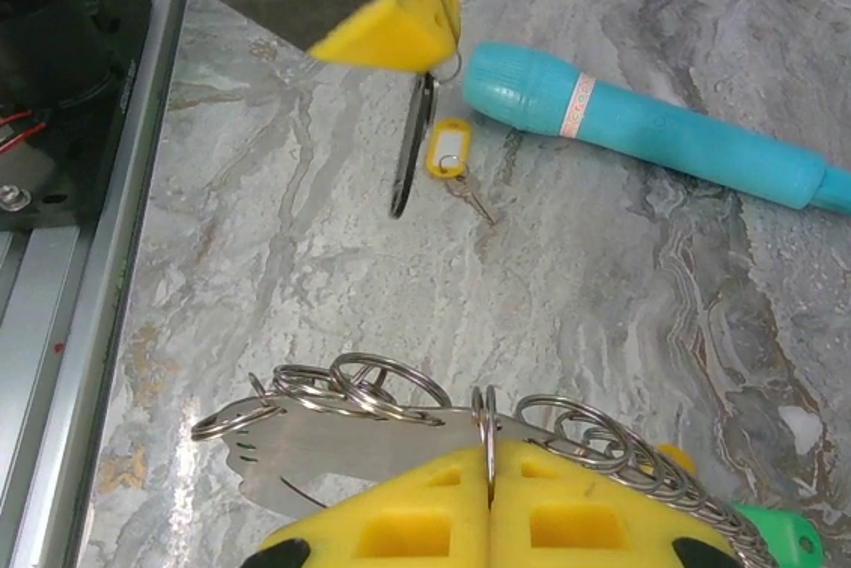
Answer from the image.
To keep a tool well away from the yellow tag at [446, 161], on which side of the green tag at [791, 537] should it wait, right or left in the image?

Right.

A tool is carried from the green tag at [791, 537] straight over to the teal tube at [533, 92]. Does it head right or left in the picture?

Left.

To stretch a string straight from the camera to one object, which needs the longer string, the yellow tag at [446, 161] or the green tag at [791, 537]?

The yellow tag.

